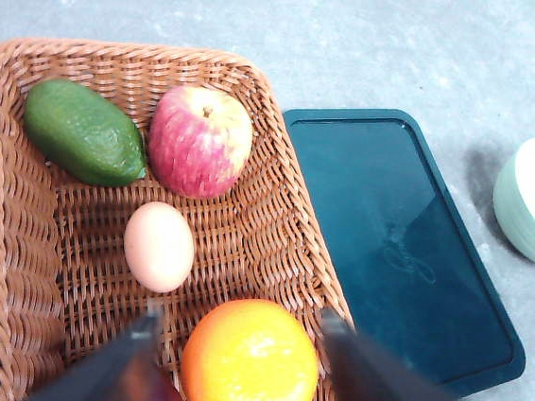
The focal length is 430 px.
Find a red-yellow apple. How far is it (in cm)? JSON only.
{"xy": [199, 140], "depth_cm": 26.9}
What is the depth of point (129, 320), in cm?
27.8
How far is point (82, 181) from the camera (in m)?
0.294
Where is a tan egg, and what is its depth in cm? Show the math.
Position in the image: (159, 247)
Endpoints: (159, 201), (159, 292)
Size in pixels = 292 - 201 = 91 px
Physical size: about 5.8 cm
Distance from the camera = focal length * physical size / size in pixels = 430 * 5.8 / 91 = 27.4 cm
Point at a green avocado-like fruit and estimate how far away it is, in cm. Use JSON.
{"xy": [84, 130], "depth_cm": 26.6}
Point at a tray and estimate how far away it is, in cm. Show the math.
Position in the image: (394, 249)
Endpoints: (332, 109), (468, 394)
Size in pixels = sqrt((468 - 332)^2 + (394 - 109)^2) = 316 px
Physical size: about 27.4 cm
Distance from the camera = focal length * physical size / size in pixels = 430 * 27.4 / 316 = 37.3 cm
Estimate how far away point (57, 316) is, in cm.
25.9
